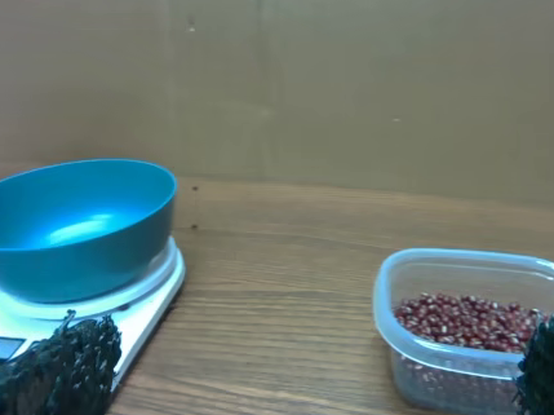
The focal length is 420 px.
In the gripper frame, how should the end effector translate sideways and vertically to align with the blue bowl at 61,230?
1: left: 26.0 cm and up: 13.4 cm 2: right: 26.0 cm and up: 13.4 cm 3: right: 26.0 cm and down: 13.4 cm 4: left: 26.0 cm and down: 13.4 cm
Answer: 4: left: 26.0 cm and down: 13.4 cm
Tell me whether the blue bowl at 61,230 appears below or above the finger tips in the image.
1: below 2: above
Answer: 2: above
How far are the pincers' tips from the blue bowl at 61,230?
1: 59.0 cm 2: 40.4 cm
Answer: 2: 40.4 cm
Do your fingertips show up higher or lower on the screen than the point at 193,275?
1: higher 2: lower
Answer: 2: lower
